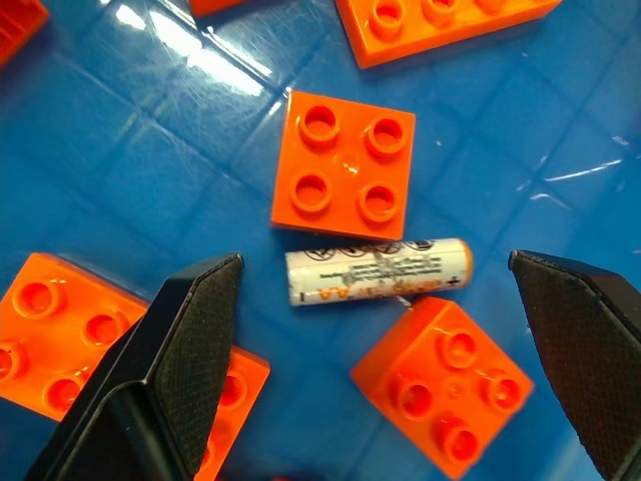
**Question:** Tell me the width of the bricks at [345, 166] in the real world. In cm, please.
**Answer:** 3.3 cm

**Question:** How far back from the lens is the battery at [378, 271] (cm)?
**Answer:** 10.2 cm

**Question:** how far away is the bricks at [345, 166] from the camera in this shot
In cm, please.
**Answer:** 9.7 cm

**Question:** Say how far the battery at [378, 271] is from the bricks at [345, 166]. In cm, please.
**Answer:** 2.8 cm

